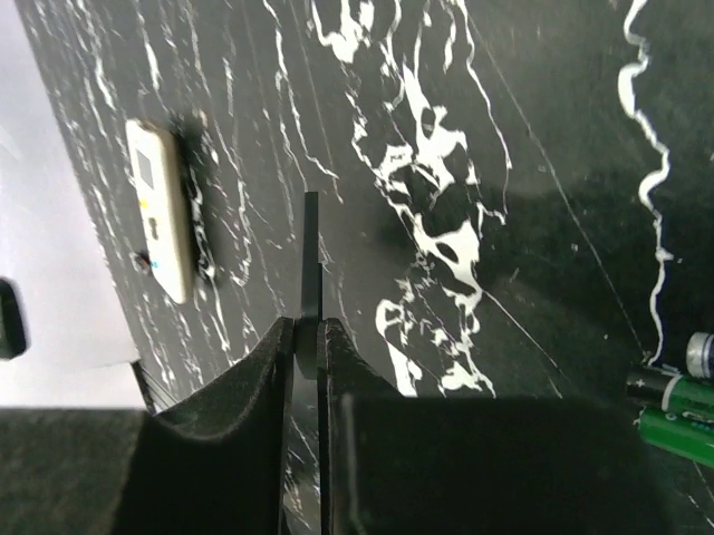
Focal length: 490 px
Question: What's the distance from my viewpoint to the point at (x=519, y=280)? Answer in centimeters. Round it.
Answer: 15 cm

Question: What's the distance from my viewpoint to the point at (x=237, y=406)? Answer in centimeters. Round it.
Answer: 8 cm

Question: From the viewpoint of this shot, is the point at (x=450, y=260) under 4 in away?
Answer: No

